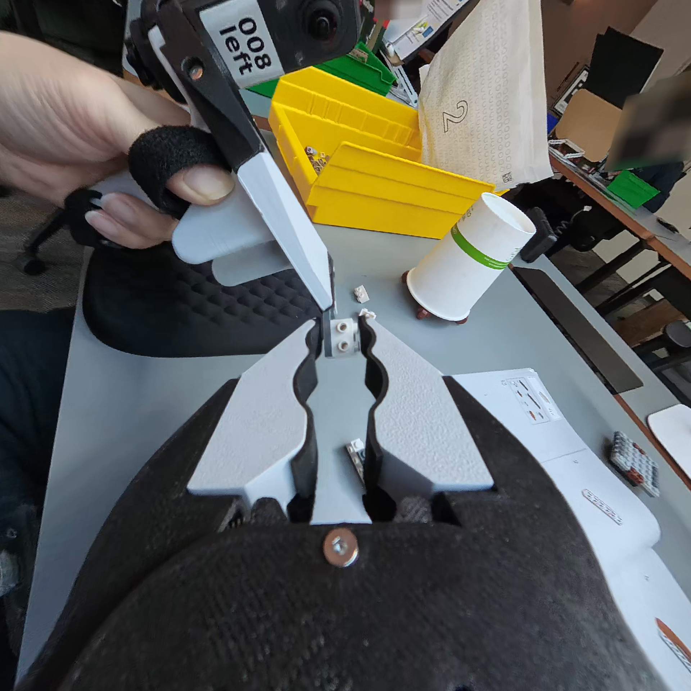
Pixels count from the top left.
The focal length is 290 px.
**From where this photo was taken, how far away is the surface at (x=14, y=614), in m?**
The camera is 0.140 m from the surface at (x=14, y=614).

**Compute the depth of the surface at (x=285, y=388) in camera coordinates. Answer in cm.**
The depth is 9.0 cm.

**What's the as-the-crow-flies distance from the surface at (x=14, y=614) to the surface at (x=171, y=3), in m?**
Around 0.281 m, point to point.

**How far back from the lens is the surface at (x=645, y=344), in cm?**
Roughly 110.1 cm from the viewpoint.

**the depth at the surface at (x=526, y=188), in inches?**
71.4 in.

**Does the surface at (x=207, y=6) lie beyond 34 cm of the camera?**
No.

